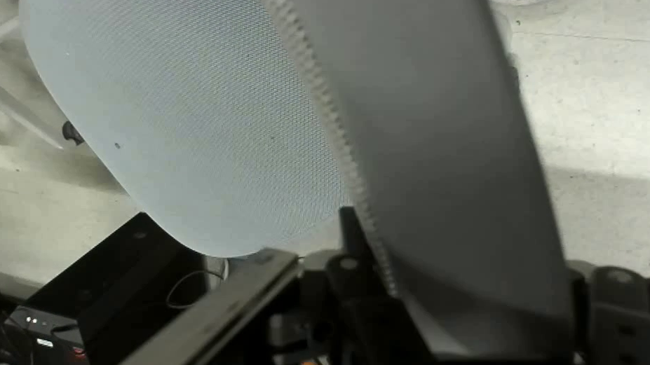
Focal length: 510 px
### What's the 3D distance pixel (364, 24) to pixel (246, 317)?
6.5 centimetres.

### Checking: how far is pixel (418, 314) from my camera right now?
12.5 centimetres.

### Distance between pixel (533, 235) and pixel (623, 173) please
103.9 centimetres.

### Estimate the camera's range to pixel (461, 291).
12.0 centimetres.

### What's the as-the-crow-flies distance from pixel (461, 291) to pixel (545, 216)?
2.6 centimetres.

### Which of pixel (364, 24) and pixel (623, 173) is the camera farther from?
Pixel (623, 173).

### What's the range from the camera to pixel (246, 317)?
10.4 centimetres.

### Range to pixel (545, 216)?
11.1 centimetres.

